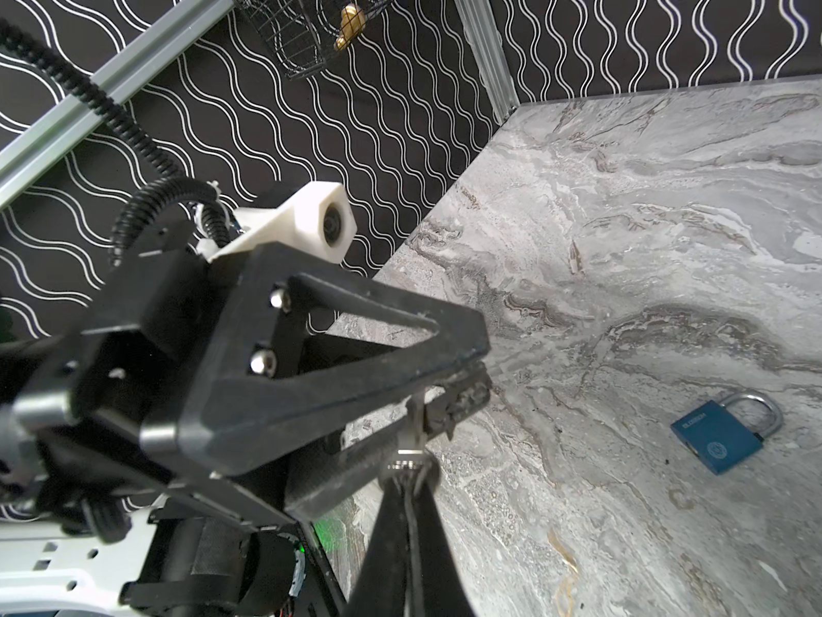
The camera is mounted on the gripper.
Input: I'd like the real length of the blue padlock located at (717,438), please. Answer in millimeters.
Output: 66 mm
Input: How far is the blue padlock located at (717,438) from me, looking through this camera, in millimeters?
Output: 243 mm
